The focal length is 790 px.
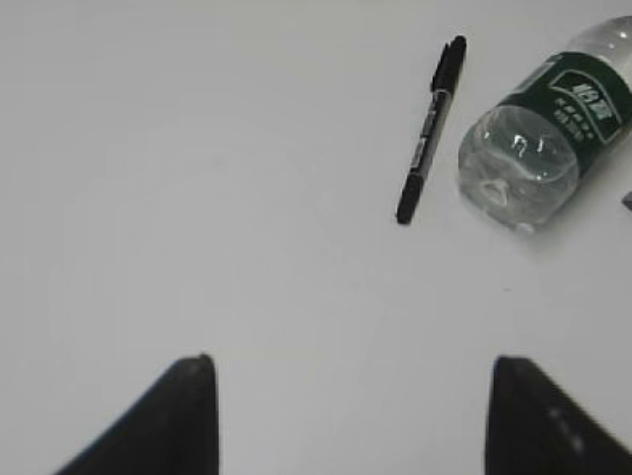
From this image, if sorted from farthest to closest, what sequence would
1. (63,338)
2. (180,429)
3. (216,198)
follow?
(216,198) → (63,338) → (180,429)

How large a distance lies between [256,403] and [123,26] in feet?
0.86

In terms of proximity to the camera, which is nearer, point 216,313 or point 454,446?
point 454,446

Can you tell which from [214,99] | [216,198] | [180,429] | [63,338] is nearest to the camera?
[180,429]

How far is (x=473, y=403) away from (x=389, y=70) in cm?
21.0

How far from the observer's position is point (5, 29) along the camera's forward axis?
48.9 cm

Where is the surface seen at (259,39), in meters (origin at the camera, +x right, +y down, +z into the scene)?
(-0.035, -0.123, 0.486)

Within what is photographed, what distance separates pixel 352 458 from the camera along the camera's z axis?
0.34 m

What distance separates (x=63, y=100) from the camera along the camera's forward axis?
1.500 feet

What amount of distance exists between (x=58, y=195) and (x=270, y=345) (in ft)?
0.47

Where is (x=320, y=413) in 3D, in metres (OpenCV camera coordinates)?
(0.002, 0.078, 0.355)

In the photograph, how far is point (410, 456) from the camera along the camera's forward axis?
344 millimetres

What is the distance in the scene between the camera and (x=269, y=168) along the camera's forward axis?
1.411ft

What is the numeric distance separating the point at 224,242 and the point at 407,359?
11.0 centimetres

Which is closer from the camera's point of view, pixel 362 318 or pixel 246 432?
pixel 246 432

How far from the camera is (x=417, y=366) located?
0.37m

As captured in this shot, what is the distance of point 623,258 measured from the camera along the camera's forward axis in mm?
399

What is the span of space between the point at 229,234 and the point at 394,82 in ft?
0.46

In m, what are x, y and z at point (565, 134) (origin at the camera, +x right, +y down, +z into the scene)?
(0.119, -0.049, 0.374)

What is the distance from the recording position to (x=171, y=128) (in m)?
0.45

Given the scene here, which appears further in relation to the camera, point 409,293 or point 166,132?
point 166,132

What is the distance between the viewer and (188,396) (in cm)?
10.4

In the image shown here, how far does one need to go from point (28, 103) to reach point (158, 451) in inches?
15.99
